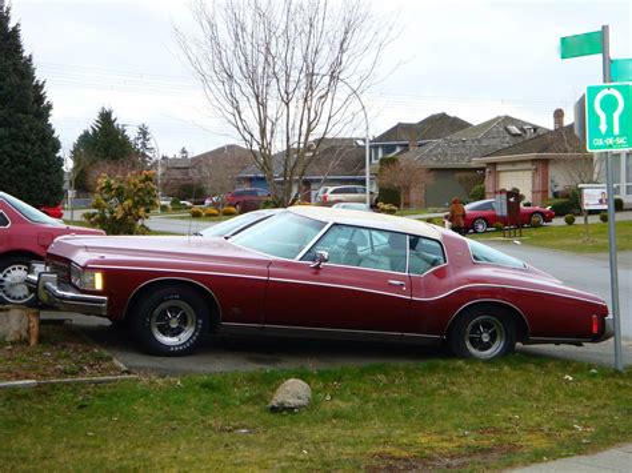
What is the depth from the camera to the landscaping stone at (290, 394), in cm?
641.6
